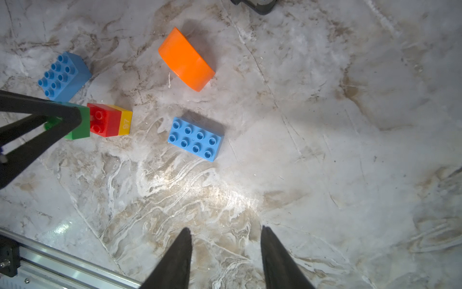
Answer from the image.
Query: Width across the orange half-round at (180, 56), please. (Unit: m) Tell me briefly.
Result: Probably around 0.031 m.
Query: closest to cam between the blue brick at (68, 75) and the orange half-round at (180, 56)? Tell me briefly.
Result: I'd say the orange half-round.
Query: Give the 3D distance separating the blue brick at (68, 75) and the orange half-round at (180, 56). (Unit: m) Tell me briefly.
Result: About 0.174 m, straight-line.
